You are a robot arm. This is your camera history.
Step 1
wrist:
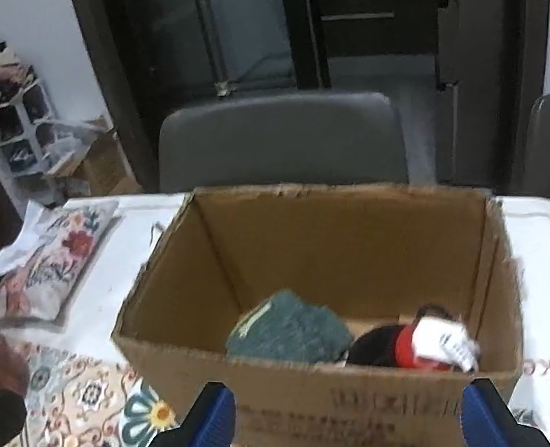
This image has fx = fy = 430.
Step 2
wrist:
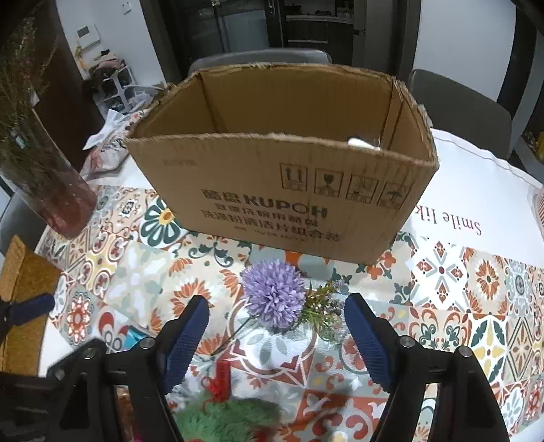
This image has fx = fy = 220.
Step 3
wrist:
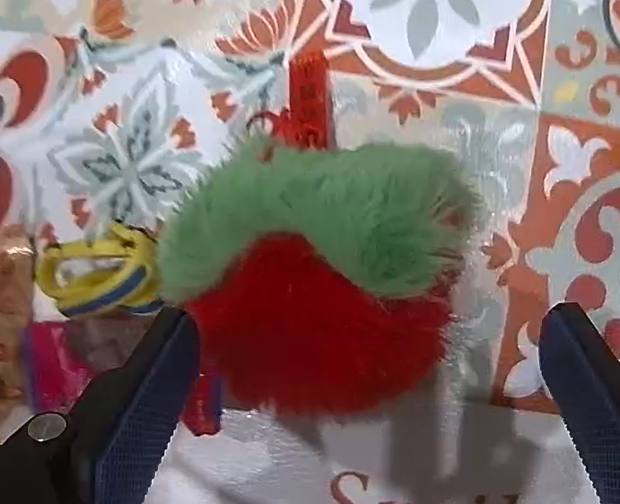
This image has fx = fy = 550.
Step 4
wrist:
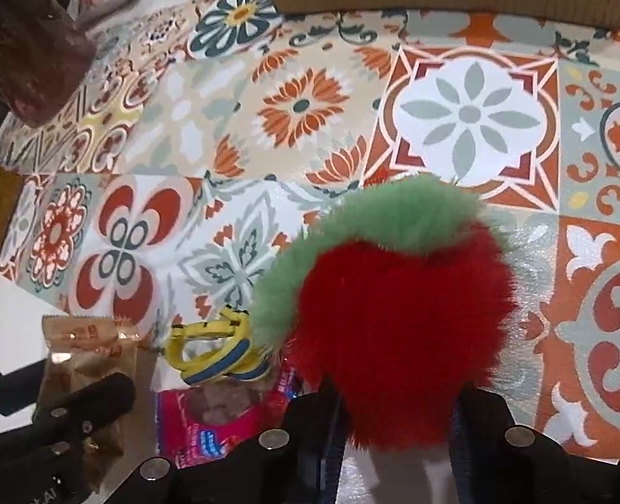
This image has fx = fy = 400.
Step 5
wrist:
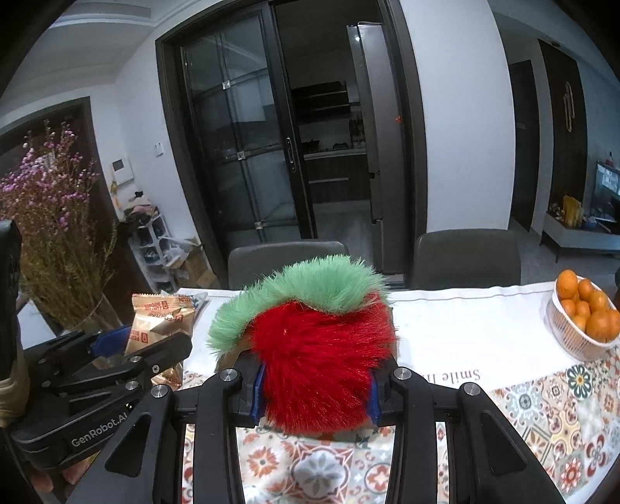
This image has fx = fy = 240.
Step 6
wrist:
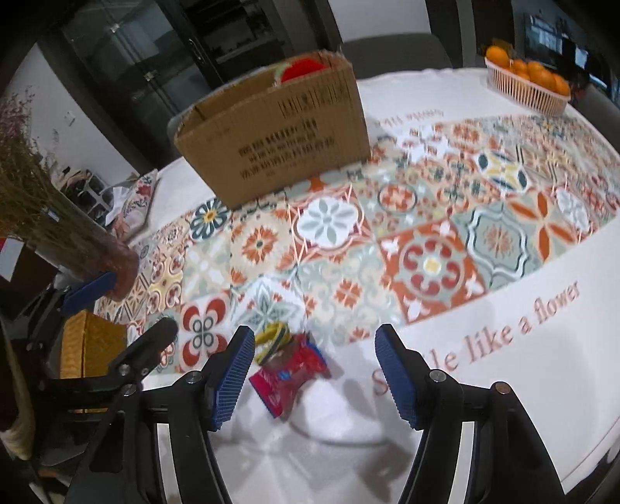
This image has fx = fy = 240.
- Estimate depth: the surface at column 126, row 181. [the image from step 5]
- 1.40 metres from the camera.
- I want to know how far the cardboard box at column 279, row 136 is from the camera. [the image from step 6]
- Around 0.26 metres.
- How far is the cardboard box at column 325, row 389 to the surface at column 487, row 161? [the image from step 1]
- It's about 1.62 metres.
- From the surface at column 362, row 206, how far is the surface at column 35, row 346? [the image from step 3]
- roughly 0.13 metres
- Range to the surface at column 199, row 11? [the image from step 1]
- That's 1.40 metres.
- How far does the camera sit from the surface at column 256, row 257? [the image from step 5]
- It's 0.67 metres away.
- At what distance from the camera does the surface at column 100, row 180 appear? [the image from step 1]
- 1.66 metres, roughly.
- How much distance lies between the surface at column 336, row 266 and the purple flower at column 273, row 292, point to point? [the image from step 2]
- I get 0.09 metres.
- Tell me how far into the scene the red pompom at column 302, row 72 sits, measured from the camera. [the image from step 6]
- 0.26 metres or so.
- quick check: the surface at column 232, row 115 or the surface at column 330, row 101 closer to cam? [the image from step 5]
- The surface at column 232, row 115.
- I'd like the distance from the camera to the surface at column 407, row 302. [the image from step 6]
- Its depth is about 0.22 metres.
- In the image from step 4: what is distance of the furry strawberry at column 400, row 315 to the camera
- It's roughly 0.10 metres from the lens.
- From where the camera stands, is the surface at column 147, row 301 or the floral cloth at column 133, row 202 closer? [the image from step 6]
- Should be the surface at column 147, row 301.
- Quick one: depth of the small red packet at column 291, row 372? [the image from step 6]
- Approximately 0.19 metres.
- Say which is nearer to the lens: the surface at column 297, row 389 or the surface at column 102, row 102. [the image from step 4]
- The surface at column 297, row 389, I think.
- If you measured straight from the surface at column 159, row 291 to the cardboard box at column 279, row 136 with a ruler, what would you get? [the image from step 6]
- Best guess: 0.30 metres.
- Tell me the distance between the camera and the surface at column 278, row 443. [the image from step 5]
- Roughly 0.31 metres from the viewpoint.
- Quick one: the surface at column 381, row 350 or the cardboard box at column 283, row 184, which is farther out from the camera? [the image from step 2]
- That's the cardboard box at column 283, row 184.
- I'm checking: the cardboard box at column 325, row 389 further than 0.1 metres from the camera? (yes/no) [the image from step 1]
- yes
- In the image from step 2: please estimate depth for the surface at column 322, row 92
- Maybe 0.21 metres.
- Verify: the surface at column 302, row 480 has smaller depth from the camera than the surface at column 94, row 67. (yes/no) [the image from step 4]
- yes
